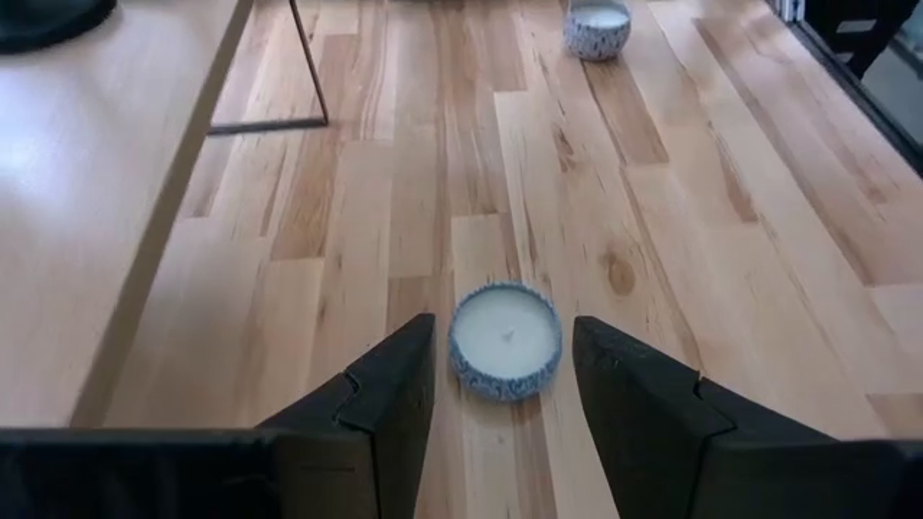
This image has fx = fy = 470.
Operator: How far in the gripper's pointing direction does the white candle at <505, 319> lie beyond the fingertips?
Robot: 14.1 centimeters
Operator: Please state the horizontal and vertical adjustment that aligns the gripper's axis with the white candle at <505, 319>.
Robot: 1.2 centimeters right; 6.3 centimeters down
